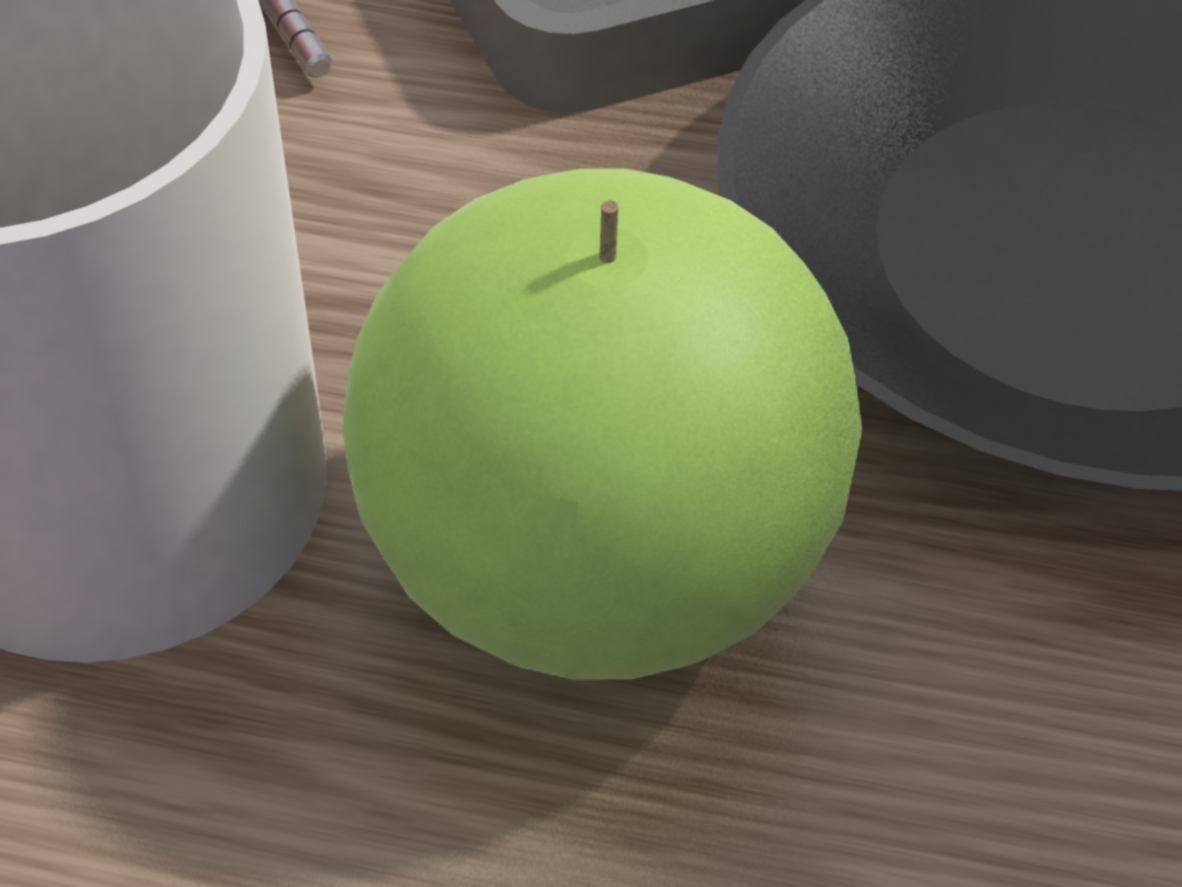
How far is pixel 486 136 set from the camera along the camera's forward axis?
40.5 centimetres

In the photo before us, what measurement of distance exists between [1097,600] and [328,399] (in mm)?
145

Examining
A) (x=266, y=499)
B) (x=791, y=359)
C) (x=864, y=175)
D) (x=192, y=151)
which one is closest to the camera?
(x=192, y=151)

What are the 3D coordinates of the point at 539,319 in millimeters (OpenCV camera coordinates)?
(-7, -18, 271)

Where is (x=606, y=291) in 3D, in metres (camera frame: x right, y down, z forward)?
(0.002, -0.022, 0.273)

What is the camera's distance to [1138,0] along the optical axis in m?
0.412

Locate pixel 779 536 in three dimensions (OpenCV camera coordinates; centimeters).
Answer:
(2.8, 1.4, 28.0)

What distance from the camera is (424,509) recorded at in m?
0.278

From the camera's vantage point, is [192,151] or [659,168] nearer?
[192,151]

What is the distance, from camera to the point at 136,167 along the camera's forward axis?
33.2 centimetres

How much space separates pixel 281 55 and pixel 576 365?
0.183 m

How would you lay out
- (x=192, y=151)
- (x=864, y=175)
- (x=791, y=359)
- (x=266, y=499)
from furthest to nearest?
1. (x=864, y=175)
2. (x=266, y=499)
3. (x=791, y=359)
4. (x=192, y=151)

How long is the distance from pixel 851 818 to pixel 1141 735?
0.052 m

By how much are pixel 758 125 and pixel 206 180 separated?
0.150 meters

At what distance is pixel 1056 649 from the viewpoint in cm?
32.6

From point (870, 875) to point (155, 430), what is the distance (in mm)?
131

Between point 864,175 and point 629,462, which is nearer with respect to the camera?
point 629,462

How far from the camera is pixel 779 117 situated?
38.4 centimetres

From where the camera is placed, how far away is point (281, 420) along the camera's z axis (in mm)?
309

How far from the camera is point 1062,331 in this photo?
1.206 feet

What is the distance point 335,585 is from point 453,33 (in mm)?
151

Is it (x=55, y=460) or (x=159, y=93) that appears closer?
(x=55, y=460)

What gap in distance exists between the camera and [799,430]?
277mm
